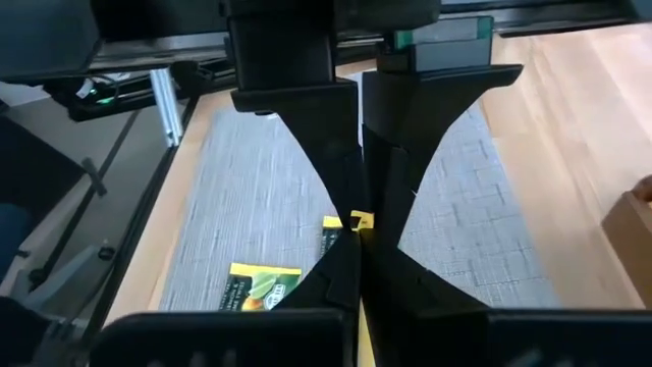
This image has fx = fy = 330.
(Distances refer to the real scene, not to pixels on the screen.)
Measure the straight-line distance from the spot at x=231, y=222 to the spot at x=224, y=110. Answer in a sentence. As the crow flies, the spot at x=231, y=222 to the spot at x=224, y=110 is 209 mm.
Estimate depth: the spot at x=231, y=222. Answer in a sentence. The range from the camera to the spot at x=231, y=222 is 370 mm.
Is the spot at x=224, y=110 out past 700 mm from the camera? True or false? False
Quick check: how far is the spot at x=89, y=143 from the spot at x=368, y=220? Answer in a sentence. The distance of the spot at x=89, y=143 from the spot at x=368, y=220 is about 2640 mm.
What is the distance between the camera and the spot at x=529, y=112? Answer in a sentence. In this image, the depth of the spot at x=529, y=112 is roughly 340 mm.
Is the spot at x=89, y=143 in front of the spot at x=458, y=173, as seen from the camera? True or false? False
